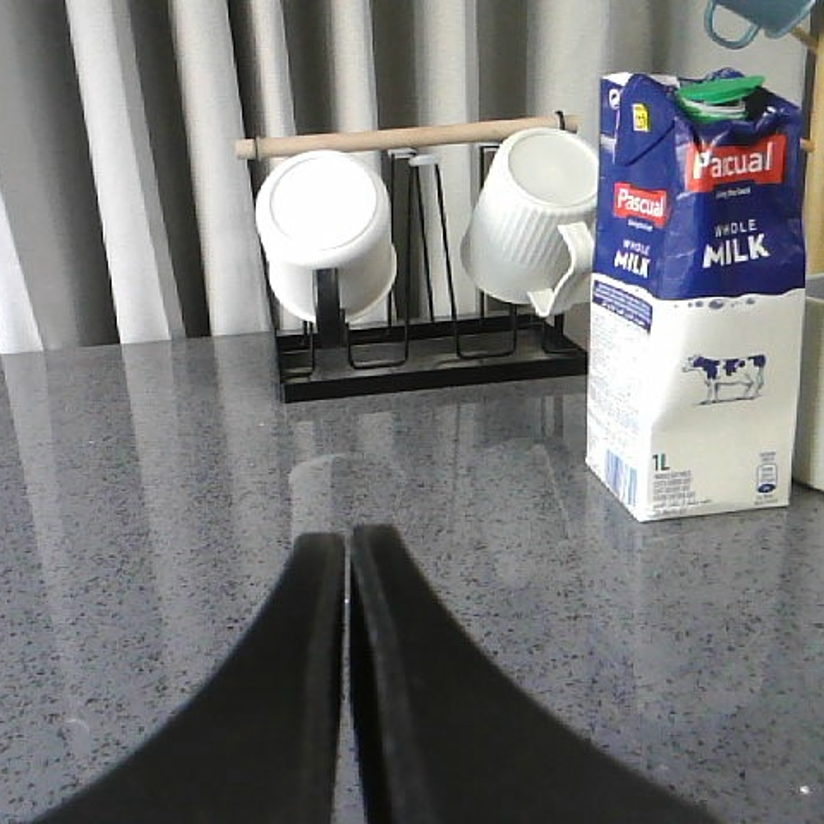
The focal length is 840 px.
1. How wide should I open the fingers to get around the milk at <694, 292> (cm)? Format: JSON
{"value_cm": 9.7}
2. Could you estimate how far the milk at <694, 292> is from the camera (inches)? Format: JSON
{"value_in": 13.8}
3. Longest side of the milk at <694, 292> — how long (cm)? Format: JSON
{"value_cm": 19.4}
